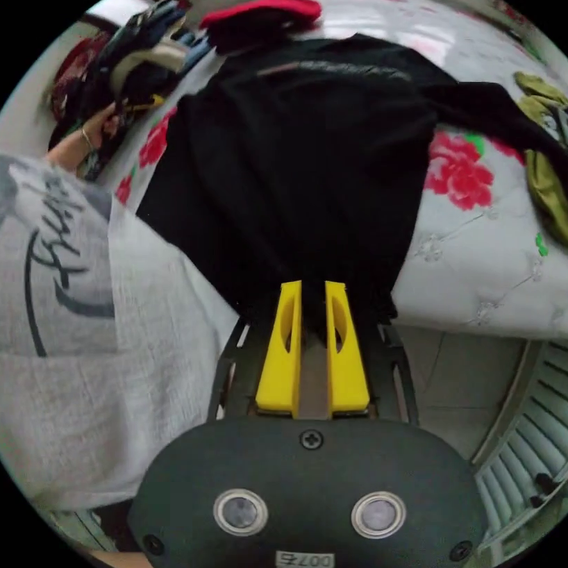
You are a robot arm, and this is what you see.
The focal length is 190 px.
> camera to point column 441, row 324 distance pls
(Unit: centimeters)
That's 21.8 cm.
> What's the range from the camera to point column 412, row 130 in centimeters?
I'd estimate 19.1 cm.
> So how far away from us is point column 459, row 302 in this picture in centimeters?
Point column 459, row 302 sits about 19.7 cm away.
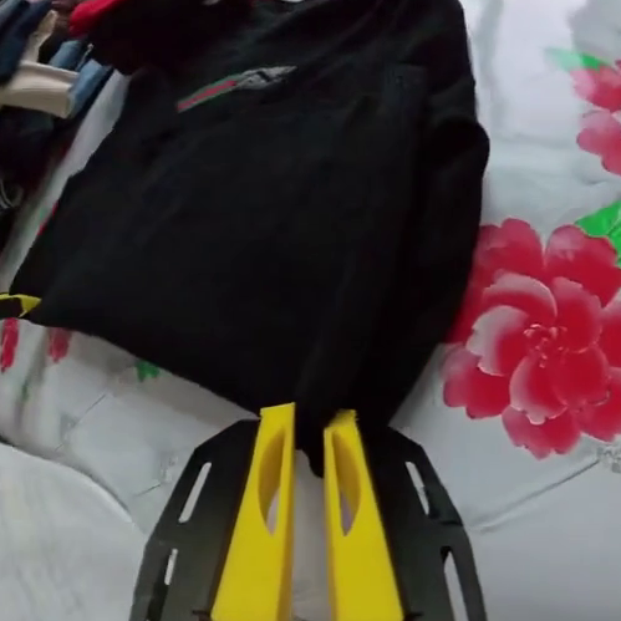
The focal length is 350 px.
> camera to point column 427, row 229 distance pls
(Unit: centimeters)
That's 21.7 cm.
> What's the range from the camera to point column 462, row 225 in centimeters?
I'd estimate 21.7 cm.
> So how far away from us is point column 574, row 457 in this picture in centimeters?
Point column 574, row 457 sits about 15.8 cm away.
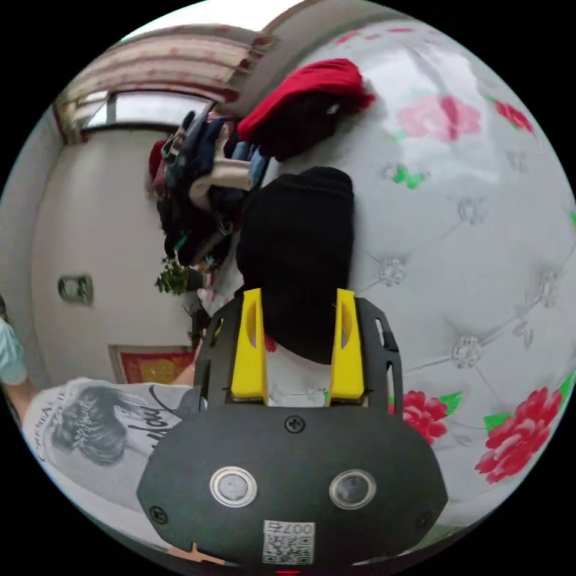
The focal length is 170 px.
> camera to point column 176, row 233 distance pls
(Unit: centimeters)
That's 71.2 cm.
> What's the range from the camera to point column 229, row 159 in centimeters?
I'd estimate 46.9 cm.
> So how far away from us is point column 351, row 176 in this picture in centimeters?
Point column 351, row 176 sits about 24.8 cm away.
